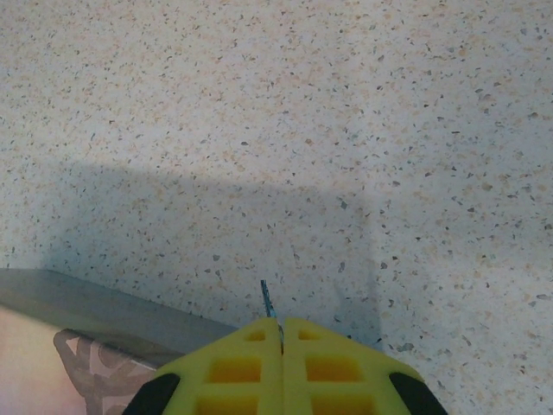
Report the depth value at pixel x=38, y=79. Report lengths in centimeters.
The depth is 28.0 cm.

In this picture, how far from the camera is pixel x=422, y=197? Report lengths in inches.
Roughly 6.6 in from the viewpoint.

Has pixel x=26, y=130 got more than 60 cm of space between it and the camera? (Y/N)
N

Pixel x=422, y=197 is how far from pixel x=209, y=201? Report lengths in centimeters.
Around 11.9 cm, point to point.

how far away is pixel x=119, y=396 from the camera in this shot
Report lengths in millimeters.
About 101 mm from the camera.

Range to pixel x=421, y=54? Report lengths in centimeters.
The depth is 18.1 cm.

